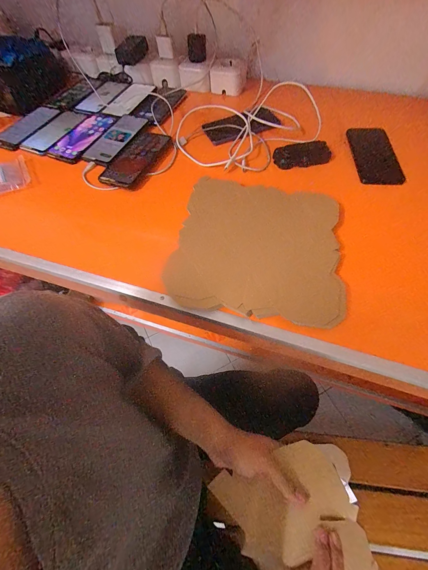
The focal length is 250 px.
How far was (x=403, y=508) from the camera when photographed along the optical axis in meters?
0.572

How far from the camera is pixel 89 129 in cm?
57.2

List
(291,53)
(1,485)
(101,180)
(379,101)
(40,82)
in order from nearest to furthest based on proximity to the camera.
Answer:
(1,485)
(101,180)
(379,101)
(291,53)
(40,82)

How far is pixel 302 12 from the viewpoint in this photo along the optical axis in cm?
62.1

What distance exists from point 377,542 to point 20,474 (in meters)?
0.715

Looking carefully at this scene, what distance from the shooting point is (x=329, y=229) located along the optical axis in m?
0.403

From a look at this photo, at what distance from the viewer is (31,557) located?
10.26 inches

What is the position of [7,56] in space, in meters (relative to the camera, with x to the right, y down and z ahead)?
(-0.565, -0.625, 0.684)

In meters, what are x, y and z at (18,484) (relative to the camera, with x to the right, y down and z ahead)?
(-0.217, 0.222, 0.278)

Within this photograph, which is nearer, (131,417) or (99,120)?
(131,417)

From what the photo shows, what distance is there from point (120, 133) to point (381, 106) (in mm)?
586

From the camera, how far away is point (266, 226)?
0.443 m

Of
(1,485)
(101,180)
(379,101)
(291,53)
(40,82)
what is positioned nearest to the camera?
(1,485)

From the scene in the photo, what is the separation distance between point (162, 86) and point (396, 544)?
1.229 meters

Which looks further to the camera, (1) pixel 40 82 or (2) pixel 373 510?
(1) pixel 40 82

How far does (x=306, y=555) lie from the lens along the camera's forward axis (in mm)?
269

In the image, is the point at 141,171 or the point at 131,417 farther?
the point at 141,171

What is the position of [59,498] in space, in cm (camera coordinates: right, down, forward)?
(-17.8, 24.8, 28.9)

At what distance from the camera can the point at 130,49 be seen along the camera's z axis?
0.632 meters

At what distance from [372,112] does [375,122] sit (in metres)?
0.025

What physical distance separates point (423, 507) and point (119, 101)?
3.978 ft

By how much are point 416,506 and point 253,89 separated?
3.535ft

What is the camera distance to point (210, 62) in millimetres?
630
